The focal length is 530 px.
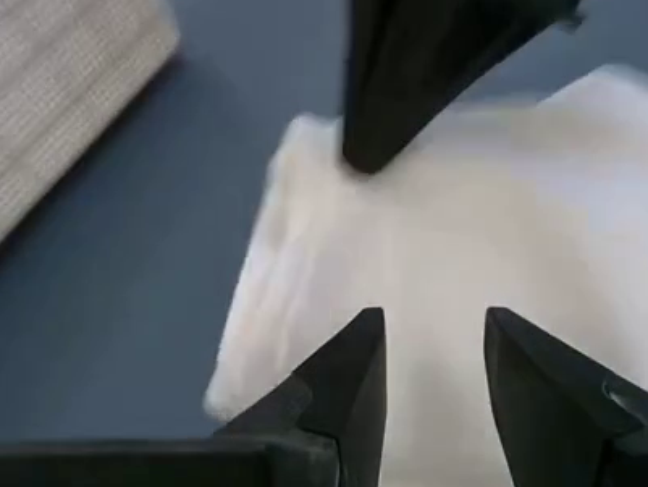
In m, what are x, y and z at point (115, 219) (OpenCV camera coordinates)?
(-0.102, -0.012, 0.273)

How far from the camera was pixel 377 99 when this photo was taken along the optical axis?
15.7 cm

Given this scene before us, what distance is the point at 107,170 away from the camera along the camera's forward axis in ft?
0.97

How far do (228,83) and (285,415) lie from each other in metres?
0.27

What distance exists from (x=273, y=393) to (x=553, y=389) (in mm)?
38

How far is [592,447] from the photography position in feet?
0.19

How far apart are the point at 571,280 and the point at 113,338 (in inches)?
7.25

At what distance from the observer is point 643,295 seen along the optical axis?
163 mm

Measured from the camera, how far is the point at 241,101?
0.970 feet

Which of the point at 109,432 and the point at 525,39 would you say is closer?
the point at 525,39

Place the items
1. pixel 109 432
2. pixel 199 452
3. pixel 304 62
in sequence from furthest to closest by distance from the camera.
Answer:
pixel 304 62 > pixel 109 432 > pixel 199 452

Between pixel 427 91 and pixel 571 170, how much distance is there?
82 millimetres

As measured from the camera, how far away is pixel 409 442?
162 mm

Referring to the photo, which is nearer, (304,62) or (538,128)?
(538,128)

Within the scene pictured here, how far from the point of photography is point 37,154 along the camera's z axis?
24.3 cm

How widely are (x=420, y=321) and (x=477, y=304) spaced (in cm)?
2.1

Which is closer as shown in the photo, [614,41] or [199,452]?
[199,452]

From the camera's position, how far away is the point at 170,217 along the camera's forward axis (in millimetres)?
261

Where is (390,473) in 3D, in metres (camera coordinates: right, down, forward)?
(0.021, 0.071, 0.159)

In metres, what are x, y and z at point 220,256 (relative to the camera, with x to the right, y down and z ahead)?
(-0.045, 0.006, 0.237)

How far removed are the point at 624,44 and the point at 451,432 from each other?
0.20 m

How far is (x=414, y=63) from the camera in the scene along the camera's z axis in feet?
0.47

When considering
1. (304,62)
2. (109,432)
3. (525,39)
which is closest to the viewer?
(525,39)
